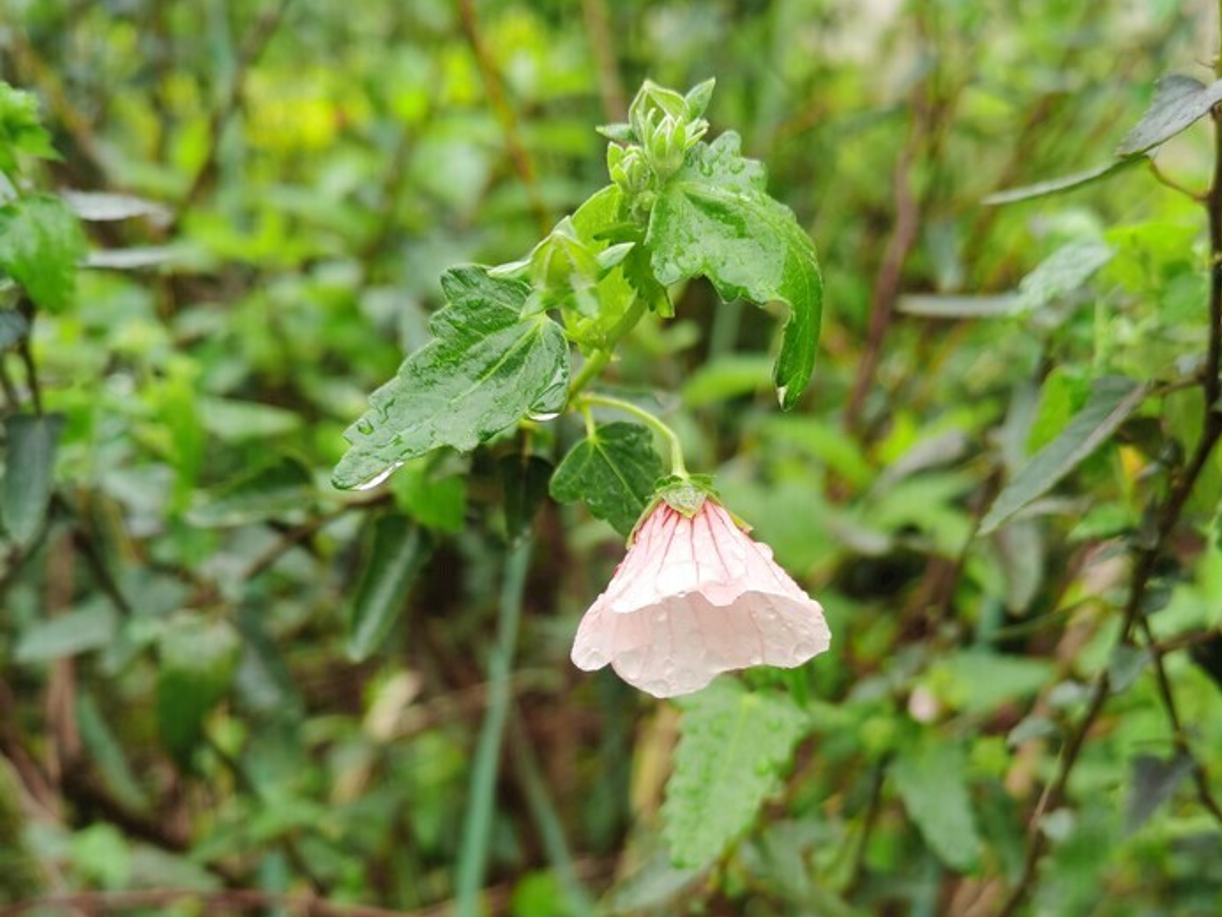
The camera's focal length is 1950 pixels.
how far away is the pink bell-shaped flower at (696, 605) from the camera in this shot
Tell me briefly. Roughly 33.2 cm.
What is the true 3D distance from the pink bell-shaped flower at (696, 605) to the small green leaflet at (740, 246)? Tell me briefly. ~6.4 cm
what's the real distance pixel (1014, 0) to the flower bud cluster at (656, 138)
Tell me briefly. approx 43.7 cm
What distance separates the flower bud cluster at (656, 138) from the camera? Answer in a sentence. The flower bud cluster at (656, 138) sits about 30.1 cm away.
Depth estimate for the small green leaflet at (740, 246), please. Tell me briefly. 29.6 cm or so.
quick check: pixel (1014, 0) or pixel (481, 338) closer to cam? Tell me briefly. Looks like pixel (481, 338).
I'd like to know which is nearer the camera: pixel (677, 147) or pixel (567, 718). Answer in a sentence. That's pixel (677, 147).
